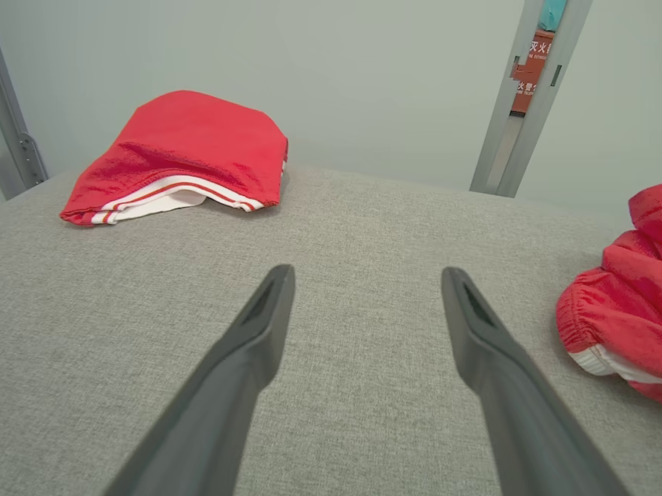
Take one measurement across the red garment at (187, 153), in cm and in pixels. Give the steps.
True span ≈ 17.5 cm
Endpoints: (93, 162), (287, 144)
Span in the image = sqrt((287 - 93)^2 + (162 - 144)^2) = 195 px
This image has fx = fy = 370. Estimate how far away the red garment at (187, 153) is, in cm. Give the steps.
Depth = focal length * true span / span in the image = 370 * 17.5 / 195 = 33.2 cm
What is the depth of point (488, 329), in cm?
8.1
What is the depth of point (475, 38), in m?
0.610
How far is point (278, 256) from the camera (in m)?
0.288
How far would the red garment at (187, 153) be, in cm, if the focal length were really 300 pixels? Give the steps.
Depth = focal length * true span / span in the image = 300 * 17.5 / 195 = 26.9 cm
